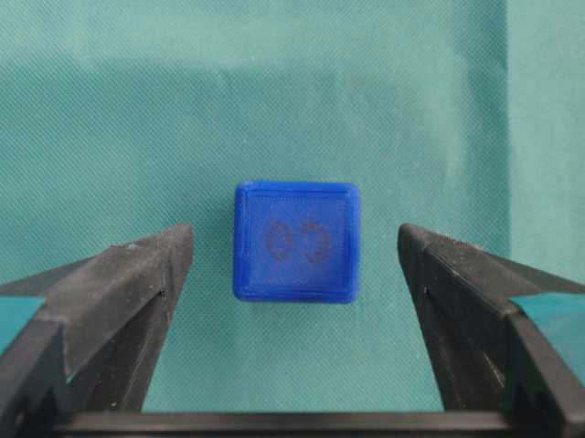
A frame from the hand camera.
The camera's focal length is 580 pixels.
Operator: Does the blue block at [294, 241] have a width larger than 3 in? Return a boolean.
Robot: False
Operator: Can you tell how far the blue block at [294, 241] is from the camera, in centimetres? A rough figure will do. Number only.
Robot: 18
